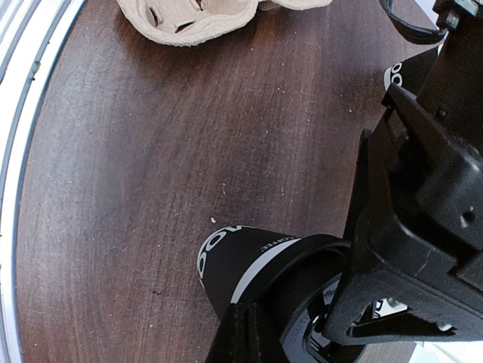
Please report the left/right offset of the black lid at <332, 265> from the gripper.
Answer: Around 3.6 cm right.
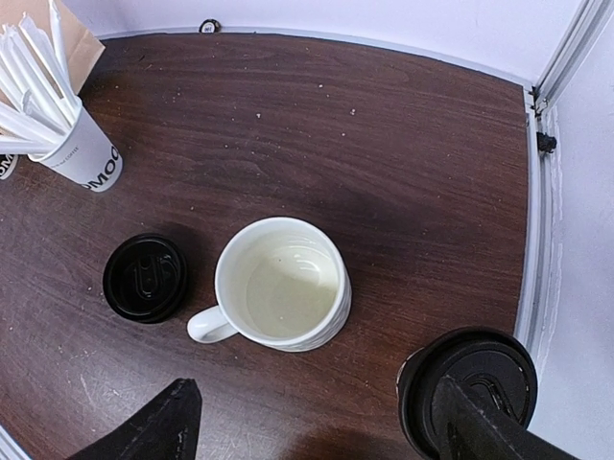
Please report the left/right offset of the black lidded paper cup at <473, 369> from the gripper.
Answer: Around 8.7 cm right.
